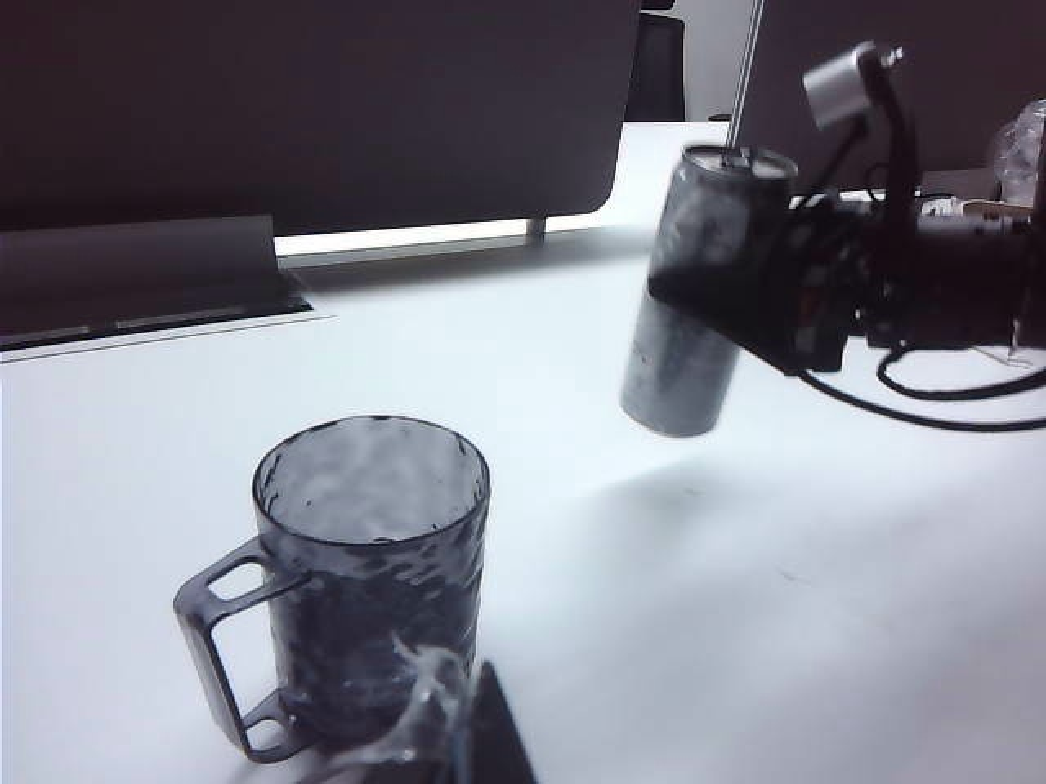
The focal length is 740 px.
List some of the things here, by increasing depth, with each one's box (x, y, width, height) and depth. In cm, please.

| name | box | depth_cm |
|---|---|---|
| gray plastic mug | [175, 416, 315, 347] | 21.5 |
| black office chair | [624, 0, 62, 122] | 234.0 |

